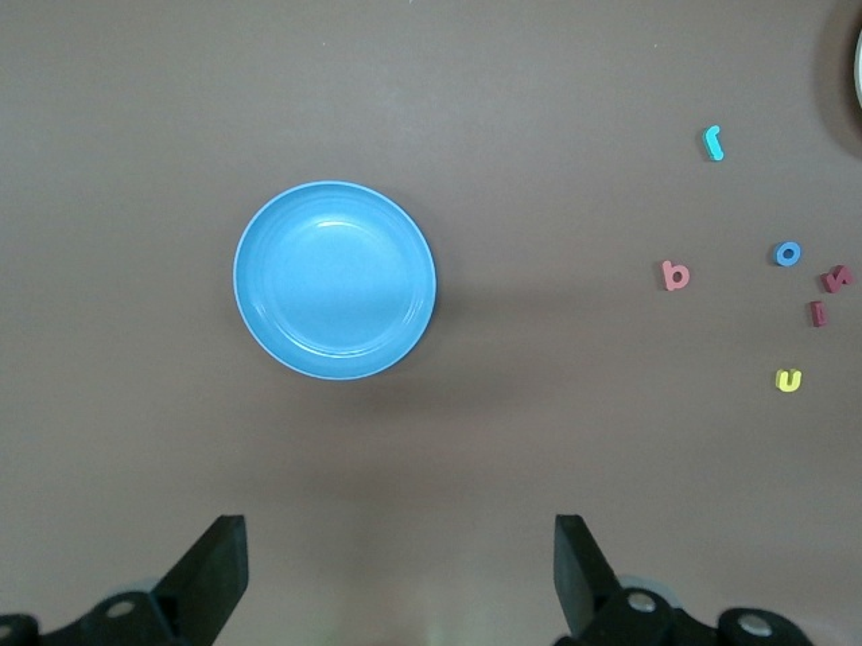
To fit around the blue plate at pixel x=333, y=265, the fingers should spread 7.7 in.
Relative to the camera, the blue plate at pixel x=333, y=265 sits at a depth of 20.5 in.
